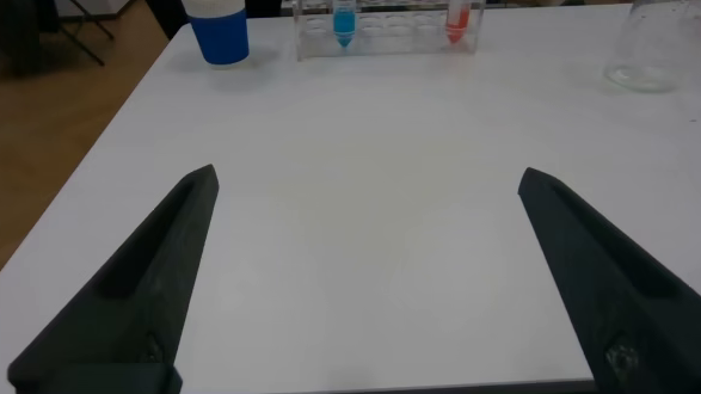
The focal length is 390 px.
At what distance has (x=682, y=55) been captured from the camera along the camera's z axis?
1.346ft

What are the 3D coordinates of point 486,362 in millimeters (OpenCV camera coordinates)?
(76, 93, 218)

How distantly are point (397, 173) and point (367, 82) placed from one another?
0.556 feet

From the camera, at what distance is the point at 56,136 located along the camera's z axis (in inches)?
63.51

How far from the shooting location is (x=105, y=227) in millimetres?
292

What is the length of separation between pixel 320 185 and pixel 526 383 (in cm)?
20.0

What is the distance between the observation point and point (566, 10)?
634 millimetres

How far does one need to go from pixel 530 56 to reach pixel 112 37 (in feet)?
8.809

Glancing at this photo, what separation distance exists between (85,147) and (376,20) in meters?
1.541

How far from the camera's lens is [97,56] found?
7.171ft

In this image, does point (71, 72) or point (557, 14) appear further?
point (71, 72)

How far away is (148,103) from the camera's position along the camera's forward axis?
1.402ft

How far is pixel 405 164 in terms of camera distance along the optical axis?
0.346 metres

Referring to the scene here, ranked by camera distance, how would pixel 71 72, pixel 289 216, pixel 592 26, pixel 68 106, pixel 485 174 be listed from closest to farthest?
pixel 289 216
pixel 485 174
pixel 592 26
pixel 68 106
pixel 71 72

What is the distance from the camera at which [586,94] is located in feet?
1.429

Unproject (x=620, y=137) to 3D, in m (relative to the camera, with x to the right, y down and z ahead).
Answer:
(0.259, -0.057, 0.375)

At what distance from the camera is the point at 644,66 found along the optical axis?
1.379 feet

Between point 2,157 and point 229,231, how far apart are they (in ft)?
5.948

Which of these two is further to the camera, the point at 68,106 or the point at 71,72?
the point at 71,72

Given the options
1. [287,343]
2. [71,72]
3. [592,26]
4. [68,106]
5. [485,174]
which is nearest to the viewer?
[287,343]

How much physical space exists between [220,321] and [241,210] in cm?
9.6

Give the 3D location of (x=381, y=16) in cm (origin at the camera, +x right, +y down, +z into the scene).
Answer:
(4.2, -24.5, 52.0)

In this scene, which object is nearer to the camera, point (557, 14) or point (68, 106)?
point (557, 14)
